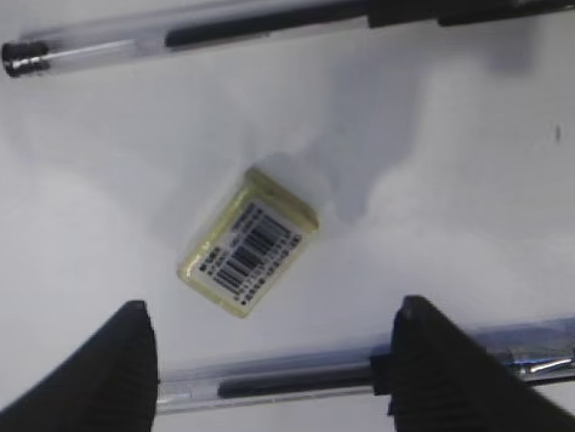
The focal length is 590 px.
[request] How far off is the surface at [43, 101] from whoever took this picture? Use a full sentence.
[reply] As far as I can tell, the surface at [43, 101] is 14.3 cm from the camera.
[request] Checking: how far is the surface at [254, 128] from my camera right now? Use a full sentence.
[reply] The depth of the surface at [254, 128] is 14.6 cm.
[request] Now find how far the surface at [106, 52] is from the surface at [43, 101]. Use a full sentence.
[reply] Taking depth into account, the surface at [43, 101] and the surface at [106, 52] are 2.1 cm apart.
